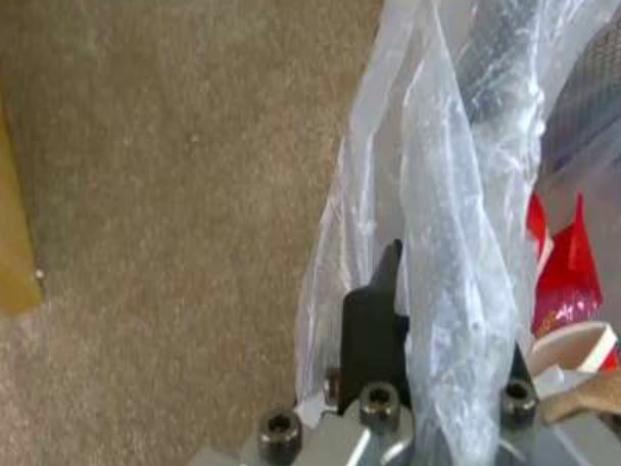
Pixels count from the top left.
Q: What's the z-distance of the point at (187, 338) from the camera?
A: About 0.394 m
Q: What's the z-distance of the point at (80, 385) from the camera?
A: About 0.378 m
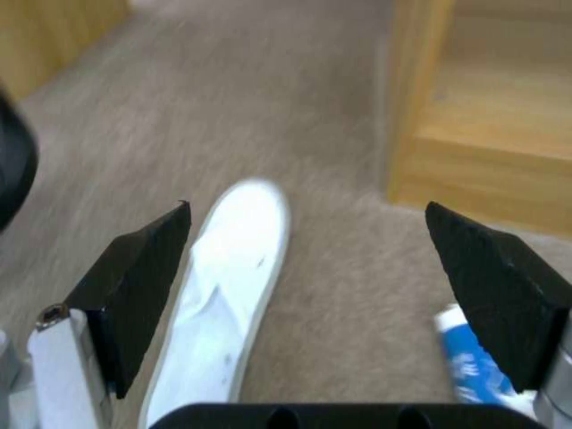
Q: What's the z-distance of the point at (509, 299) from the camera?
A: About 0.080 m
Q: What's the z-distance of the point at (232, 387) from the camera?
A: About 0.278 m
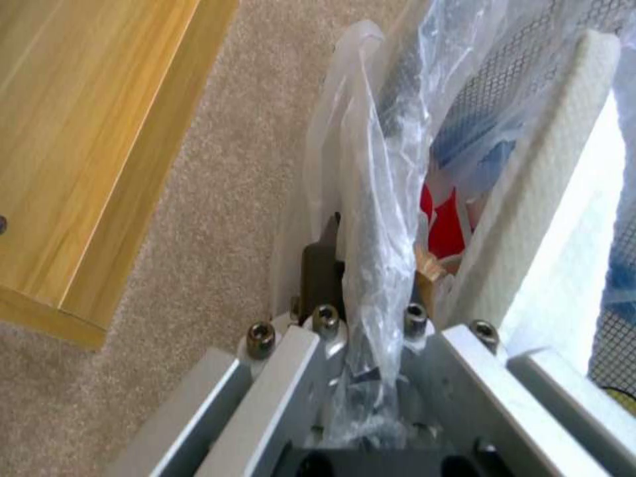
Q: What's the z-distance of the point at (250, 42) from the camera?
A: About 0.424 m
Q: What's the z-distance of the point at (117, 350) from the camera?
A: About 0.331 m
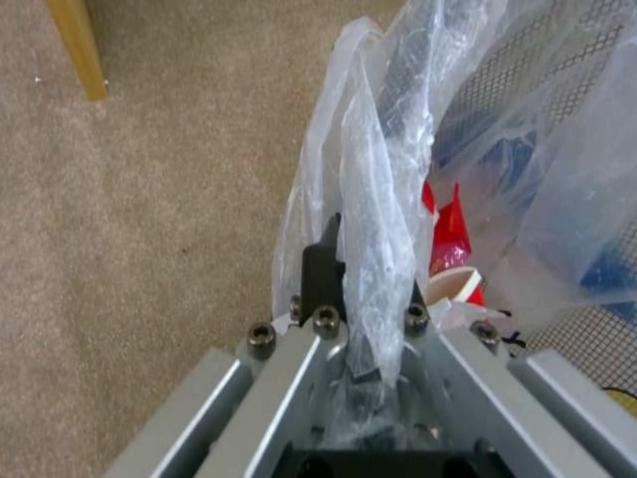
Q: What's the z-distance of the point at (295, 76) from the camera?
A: About 0.533 m
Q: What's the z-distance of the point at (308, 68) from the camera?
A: About 0.546 m
